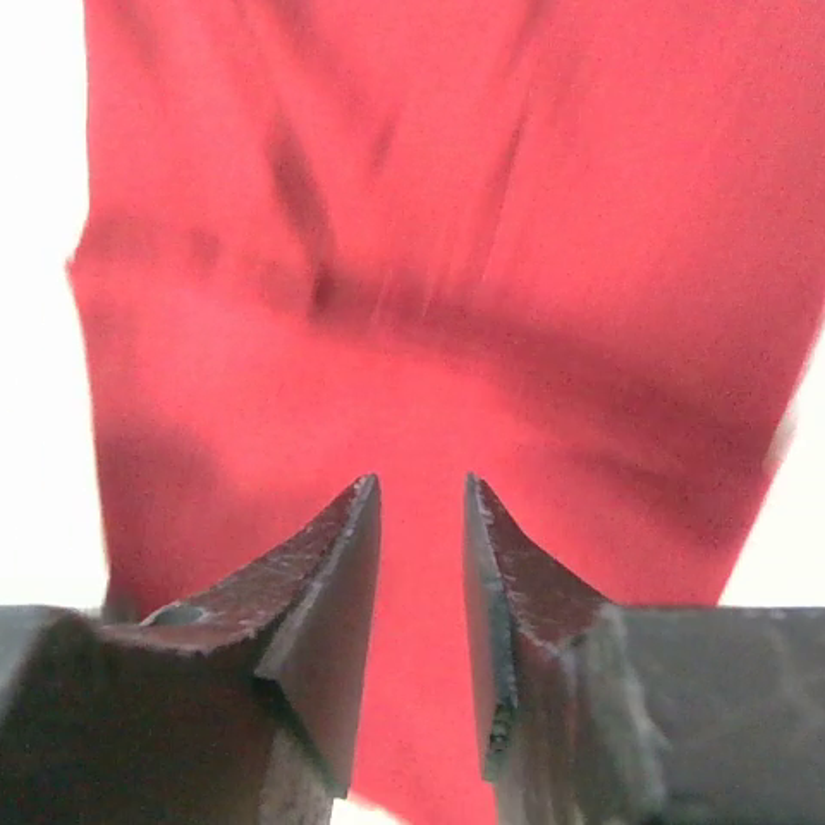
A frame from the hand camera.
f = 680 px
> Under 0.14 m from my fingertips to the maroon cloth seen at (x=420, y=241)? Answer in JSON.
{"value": true}
